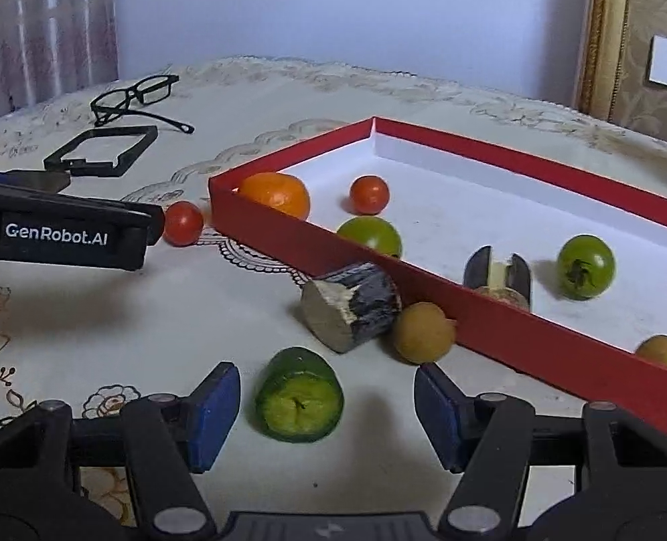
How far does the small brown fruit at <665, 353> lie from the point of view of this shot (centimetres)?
18.2 centimetres
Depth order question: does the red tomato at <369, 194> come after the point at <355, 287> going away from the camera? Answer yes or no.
yes
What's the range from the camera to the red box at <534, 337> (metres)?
0.195 metres
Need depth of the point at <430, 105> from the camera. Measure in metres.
0.586 metres
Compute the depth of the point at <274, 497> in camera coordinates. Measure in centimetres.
15.8 centimetres
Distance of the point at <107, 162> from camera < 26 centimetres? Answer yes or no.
no
